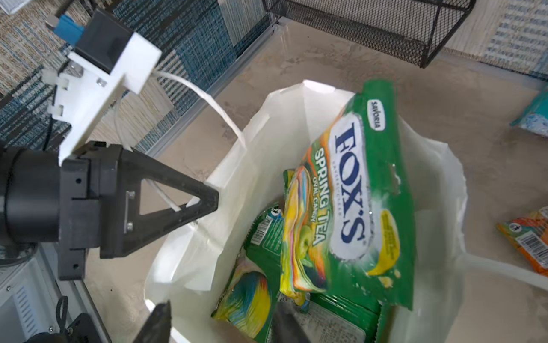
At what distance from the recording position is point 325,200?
210 mm

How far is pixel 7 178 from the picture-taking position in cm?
14.0

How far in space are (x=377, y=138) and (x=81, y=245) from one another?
185 millimetres

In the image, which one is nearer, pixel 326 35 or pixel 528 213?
pixel 528 213

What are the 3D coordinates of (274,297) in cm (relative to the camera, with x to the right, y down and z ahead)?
(-0.2, 10.9, 27.8)

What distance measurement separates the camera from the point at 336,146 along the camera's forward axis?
21.4 cm

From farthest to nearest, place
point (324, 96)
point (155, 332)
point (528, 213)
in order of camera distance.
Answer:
point (528, 213), point (324, 96), point (155, 332)

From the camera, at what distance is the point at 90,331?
17.44 inches

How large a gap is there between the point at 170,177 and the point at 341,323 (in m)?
0.170

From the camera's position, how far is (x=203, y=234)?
0.223 m

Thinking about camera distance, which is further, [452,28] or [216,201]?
[452,28]

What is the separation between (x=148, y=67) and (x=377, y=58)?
53.8 cm

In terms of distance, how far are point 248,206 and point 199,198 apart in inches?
2.80

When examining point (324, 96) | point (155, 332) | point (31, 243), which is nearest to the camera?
point (155, 332)

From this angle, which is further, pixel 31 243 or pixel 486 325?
pixel 486 325

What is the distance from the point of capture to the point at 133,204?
0.604 ft

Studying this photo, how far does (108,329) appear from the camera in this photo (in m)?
0.453

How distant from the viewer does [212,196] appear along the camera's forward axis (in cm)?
21.1

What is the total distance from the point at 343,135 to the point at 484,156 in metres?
0.362

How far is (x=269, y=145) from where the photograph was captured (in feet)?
0.887

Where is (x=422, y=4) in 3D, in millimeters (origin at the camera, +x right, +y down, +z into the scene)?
(231, -251, 505)

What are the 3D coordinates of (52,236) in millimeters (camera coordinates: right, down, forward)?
(-136, 38, 156)

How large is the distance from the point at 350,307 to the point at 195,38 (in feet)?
1.917
